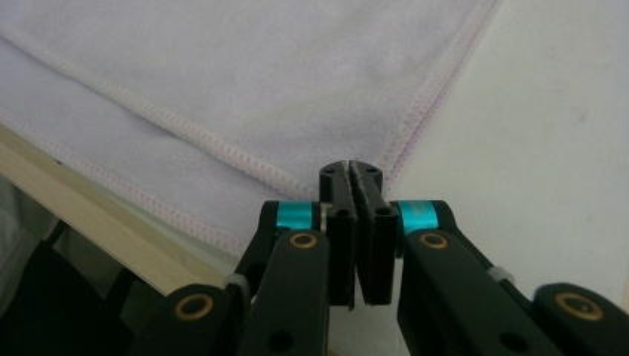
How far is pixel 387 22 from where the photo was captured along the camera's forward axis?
15.7 centimetres

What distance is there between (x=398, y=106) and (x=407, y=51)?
0.032 m

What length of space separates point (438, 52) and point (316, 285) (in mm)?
131

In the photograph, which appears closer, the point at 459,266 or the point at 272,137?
the point at 459,266

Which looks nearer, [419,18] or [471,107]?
[471,107]

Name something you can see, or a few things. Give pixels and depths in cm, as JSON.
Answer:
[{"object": "white mat", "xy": [533, 147], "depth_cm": 12.3}, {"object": "towel", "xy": [245, 74], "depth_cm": 14.6}]

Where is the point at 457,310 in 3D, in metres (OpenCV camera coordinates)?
(0.022, 0.021, 0.050)

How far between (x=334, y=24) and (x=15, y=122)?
0.155m

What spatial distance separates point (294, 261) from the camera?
6.3 centimetres

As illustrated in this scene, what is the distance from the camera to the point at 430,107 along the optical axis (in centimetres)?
13.4

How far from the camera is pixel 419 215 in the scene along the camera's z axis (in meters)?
0.079

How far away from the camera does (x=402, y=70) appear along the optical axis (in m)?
0.143

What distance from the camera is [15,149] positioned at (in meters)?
0.146

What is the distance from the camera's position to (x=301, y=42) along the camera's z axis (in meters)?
0.154

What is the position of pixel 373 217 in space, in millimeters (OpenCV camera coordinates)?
(14, 9, 74)

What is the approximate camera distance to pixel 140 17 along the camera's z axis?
0.167m

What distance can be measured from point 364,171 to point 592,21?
150 mm

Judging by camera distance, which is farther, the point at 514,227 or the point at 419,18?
the point at 419,18
